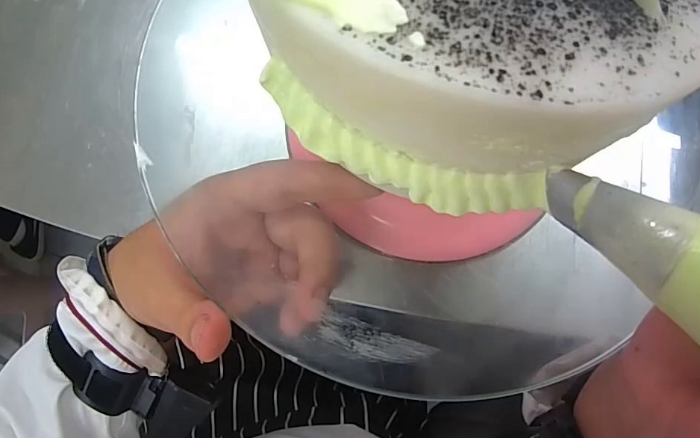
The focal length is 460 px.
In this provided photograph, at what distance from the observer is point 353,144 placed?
4.85 inches

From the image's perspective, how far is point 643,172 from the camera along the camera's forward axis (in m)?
0.270

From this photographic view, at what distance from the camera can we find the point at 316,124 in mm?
123

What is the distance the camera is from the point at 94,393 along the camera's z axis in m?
0.231

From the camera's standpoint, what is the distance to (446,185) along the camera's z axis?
123 millimetres

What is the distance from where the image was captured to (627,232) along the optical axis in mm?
98

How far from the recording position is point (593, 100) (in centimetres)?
7.3

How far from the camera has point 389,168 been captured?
4.89 inches

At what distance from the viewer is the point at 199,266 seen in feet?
0.672
